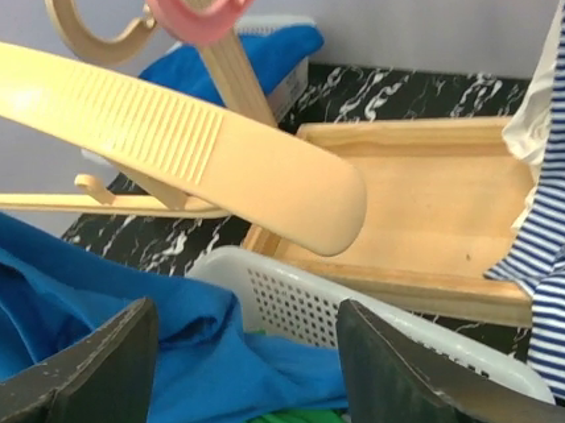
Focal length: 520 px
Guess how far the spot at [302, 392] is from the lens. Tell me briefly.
Around 39.0 cm.
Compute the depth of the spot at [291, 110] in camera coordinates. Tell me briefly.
84.6 cm, roughly.
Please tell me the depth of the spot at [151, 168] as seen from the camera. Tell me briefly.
13.3 cm.
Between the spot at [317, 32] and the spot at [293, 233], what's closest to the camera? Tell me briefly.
Should be the spot at [293, 233].
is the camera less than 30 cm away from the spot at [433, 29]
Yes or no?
No
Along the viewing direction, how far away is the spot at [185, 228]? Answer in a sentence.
I'd say 74.5 cm.
